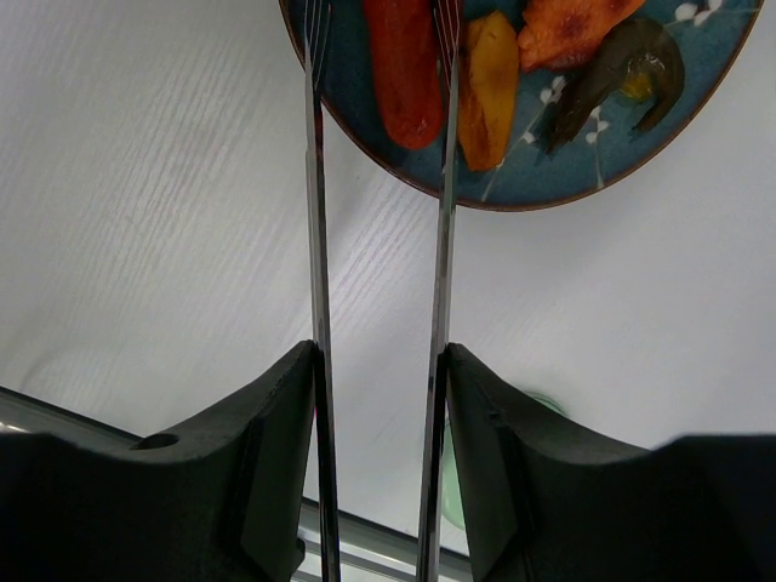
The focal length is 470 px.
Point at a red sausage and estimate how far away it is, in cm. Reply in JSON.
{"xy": [403, 41], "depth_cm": 18.6}
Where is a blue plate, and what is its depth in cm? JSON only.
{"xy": [709, 29], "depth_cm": 21.6}
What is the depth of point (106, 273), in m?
0.24
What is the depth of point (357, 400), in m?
0.29
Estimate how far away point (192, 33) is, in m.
0.21
